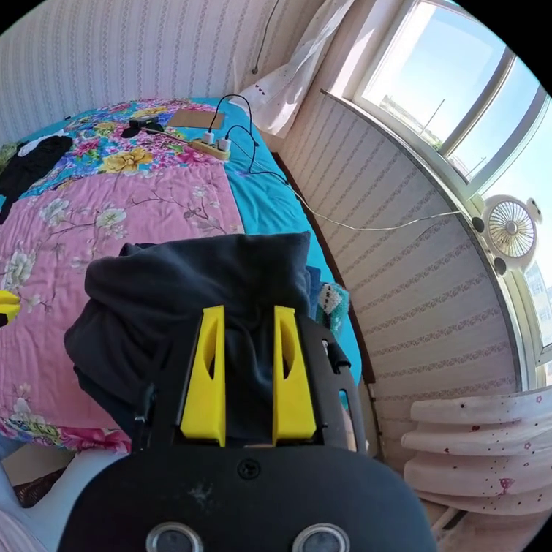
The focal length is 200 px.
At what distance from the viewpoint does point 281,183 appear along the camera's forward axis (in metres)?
0.769

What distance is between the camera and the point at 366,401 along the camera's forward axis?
99.6 centimetres

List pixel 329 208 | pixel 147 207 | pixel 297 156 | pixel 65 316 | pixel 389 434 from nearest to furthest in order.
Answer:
pixel 65 316
pixel 147 207
pixel 389 434
pixel 329 208
pixel 297 156

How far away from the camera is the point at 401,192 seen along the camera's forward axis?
82.1 cm

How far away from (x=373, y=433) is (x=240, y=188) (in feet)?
4.670

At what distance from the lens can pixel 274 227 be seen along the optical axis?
2.078 feet

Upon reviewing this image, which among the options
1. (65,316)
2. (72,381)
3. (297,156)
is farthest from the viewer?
(297,156)

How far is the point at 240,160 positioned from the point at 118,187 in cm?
48.8

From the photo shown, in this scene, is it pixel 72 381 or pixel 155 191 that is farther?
pixel 155 191

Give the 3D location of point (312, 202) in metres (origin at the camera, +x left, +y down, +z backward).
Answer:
(-0.273, -0.537, -1.464)

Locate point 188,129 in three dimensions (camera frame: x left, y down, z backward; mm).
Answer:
(411, -768, -846)

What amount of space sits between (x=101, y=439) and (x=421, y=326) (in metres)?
1.152

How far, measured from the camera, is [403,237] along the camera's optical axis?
0.847 m

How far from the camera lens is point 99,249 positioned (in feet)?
1.354

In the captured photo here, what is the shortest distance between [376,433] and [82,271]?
1.548 metres

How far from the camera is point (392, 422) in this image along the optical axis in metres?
0.829

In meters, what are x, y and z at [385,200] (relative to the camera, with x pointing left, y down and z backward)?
(-0.536, -0.376, -0.906)

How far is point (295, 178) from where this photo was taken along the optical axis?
161.2cm

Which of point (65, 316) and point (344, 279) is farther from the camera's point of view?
point (344, 279)

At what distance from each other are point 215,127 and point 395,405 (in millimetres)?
1719

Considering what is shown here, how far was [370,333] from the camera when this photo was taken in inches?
41.48

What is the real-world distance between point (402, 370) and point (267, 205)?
95.4 centimetres

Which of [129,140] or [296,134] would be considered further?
[296,134]
